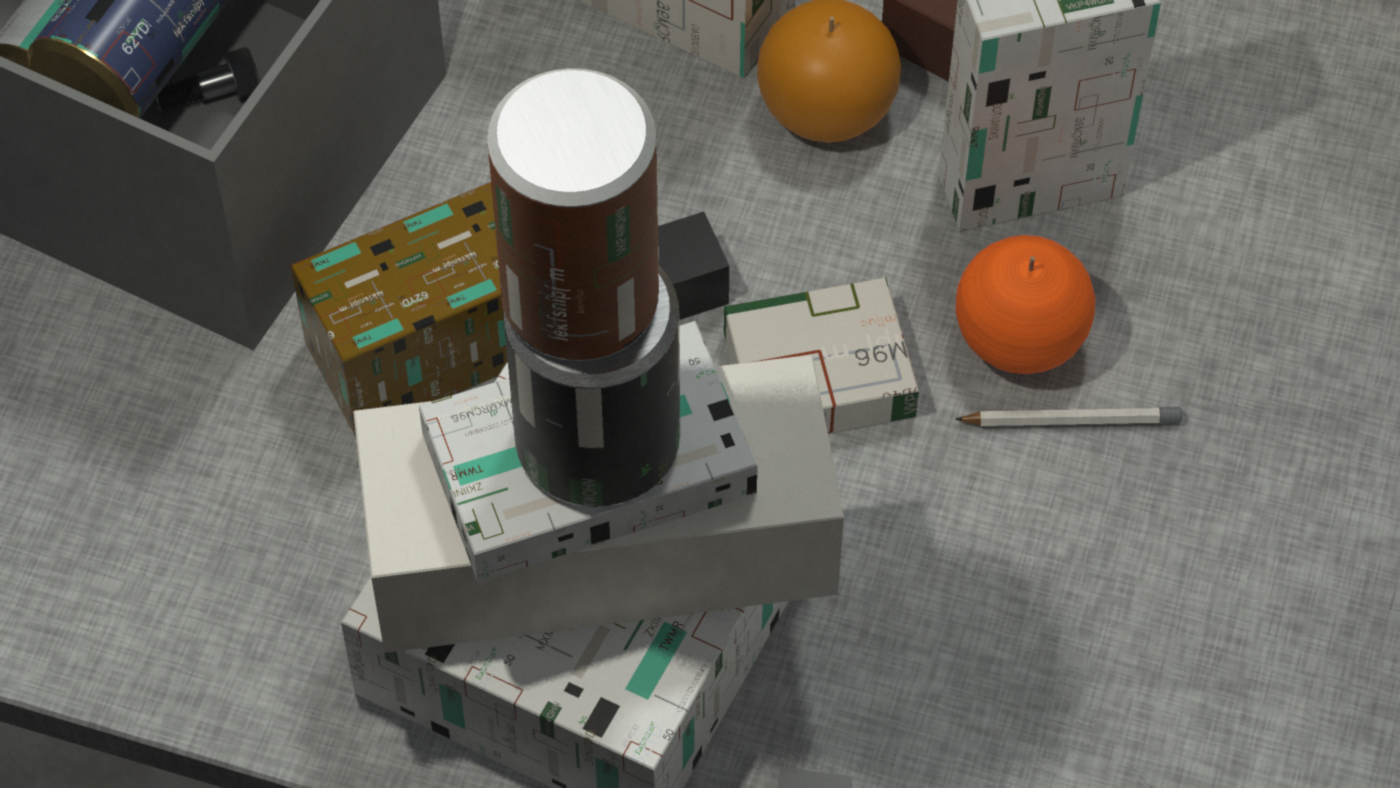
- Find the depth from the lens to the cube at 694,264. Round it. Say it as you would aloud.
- One hundred seventy-three centimetres
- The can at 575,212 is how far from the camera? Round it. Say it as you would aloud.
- One hundred thirty centimetres
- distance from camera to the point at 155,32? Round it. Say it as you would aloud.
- One hundred seventy centimetres
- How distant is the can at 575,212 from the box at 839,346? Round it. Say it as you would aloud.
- Forty-three centimetres
